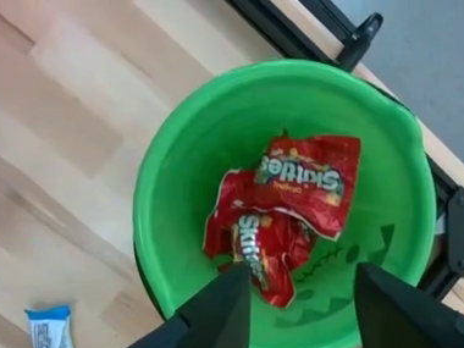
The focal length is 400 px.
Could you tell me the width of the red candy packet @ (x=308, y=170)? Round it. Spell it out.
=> six centimetres
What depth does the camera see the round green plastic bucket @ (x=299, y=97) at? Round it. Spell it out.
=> twenty-four centimetres
